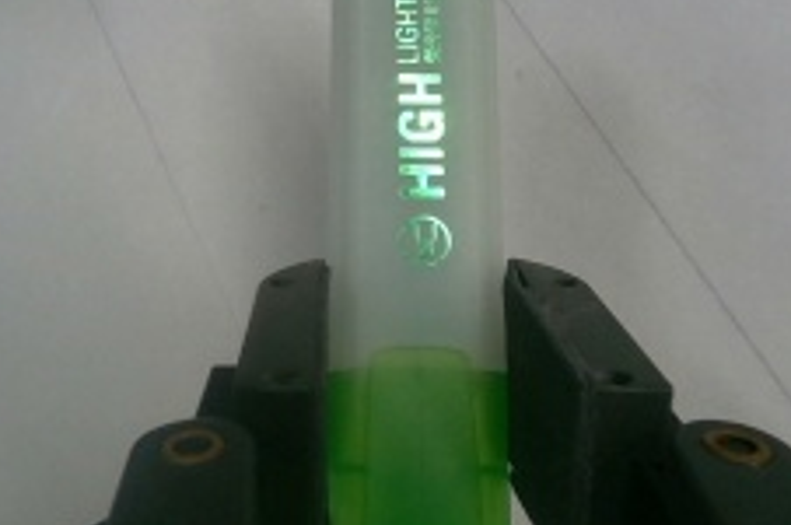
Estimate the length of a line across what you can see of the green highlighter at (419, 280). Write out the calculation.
True size ≈ 2.0 cm
Edge pixels: (334, 280), (498, 280)
Size in pixels = 498 - 334 = 164 px
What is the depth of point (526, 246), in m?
0.163
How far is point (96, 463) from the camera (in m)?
0.152
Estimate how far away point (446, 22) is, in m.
0.103
